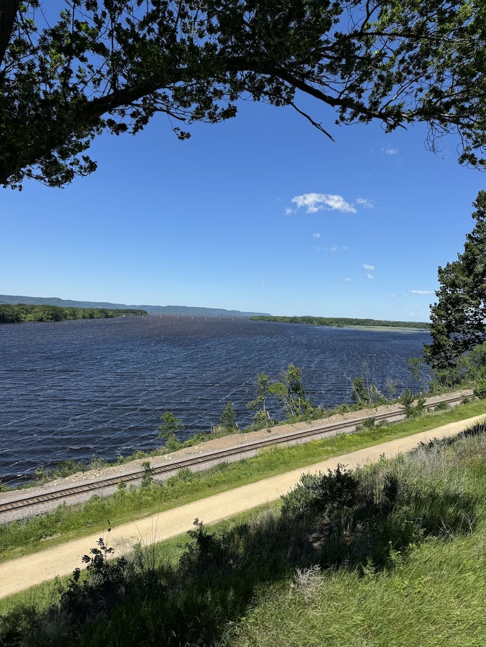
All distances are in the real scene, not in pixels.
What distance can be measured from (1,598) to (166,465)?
12.9m

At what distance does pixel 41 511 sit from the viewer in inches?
642

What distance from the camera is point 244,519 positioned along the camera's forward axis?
10.4 meters

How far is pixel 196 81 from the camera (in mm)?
4059

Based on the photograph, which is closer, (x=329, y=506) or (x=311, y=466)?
(x=329, y=506)

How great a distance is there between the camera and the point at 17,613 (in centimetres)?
561

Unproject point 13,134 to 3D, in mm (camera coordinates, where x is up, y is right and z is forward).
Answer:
(1726, -2090, 3164)

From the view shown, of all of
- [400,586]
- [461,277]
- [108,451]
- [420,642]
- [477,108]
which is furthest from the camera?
[108,451]

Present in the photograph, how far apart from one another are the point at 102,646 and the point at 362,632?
251 cm

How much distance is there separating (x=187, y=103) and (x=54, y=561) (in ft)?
43.3

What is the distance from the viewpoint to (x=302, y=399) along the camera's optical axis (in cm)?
4553

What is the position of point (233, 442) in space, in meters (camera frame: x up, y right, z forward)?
(-9.56, -0.80, 27.73)

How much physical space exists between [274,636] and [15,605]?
727cm

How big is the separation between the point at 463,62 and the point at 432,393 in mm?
52308

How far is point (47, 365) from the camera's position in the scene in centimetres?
7188

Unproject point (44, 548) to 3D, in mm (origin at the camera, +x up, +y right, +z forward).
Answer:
(-7728, -6819, 11922)

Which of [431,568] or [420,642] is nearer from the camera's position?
[420,642]

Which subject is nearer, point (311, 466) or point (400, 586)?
point (400, 586)

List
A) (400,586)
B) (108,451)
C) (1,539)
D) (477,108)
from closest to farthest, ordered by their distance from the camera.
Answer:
(400,586), (477,108), (1,539), (108,451)

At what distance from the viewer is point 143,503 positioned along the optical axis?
14.8 meters

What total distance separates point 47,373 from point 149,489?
5705 centimetres

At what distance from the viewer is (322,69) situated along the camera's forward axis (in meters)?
4.53

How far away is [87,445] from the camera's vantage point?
33344mm
